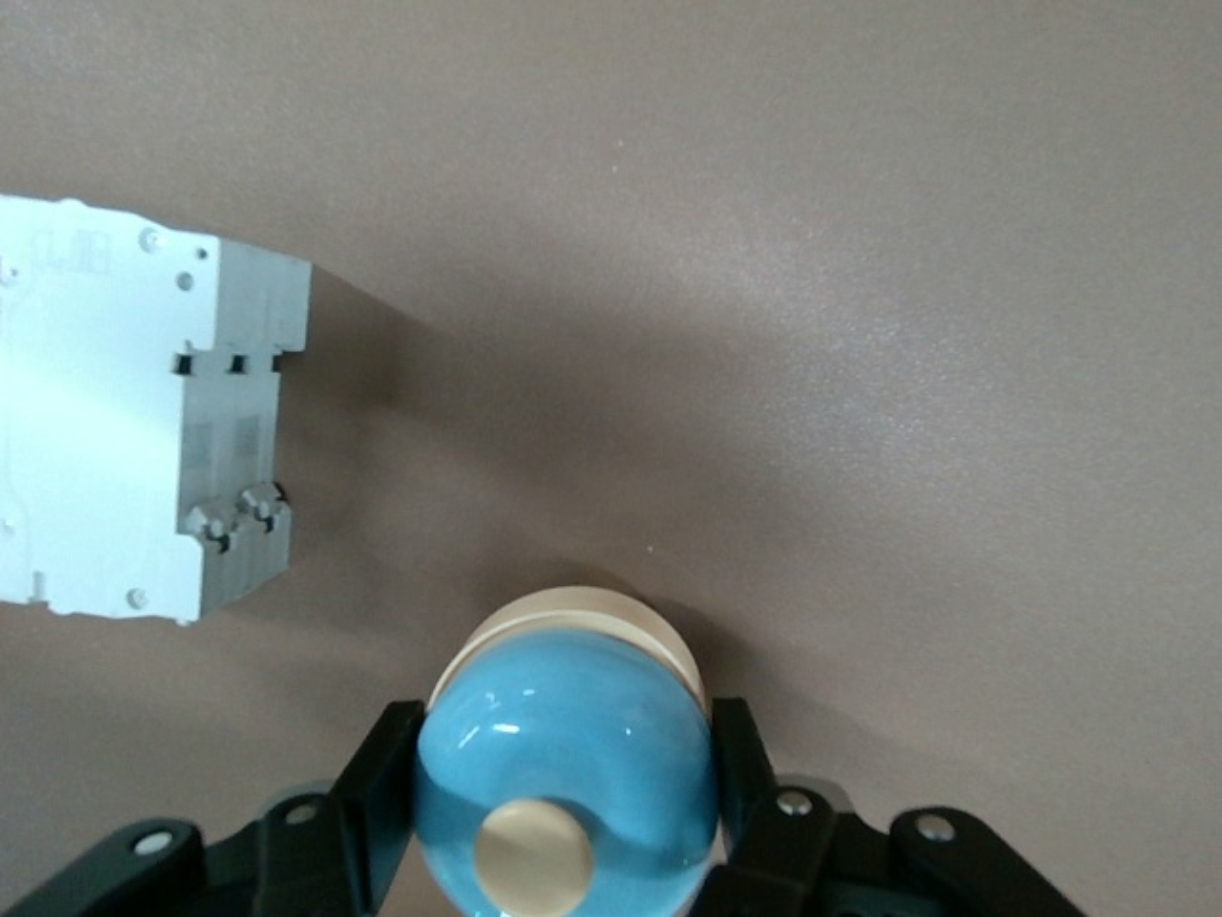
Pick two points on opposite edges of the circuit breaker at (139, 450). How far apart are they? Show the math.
True size ≈ 7.4 cm
Opposite edges: (127, 617), (157, 225)
Size in the image = √((157 - 127)² + (617 - 225)²) = 393 px
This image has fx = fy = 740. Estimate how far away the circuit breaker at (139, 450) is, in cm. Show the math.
Depth = focal length · true size / size in the image = 740 · 7.4 / 393 = 13.9 cm
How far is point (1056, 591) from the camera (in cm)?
16.3
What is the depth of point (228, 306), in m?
0.14
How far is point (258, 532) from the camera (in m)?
0.16
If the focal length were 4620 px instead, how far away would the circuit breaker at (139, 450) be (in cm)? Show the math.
Depth = focal length · true size / size in the image = 4620 · 7.4 / 393 = 87.0 cm
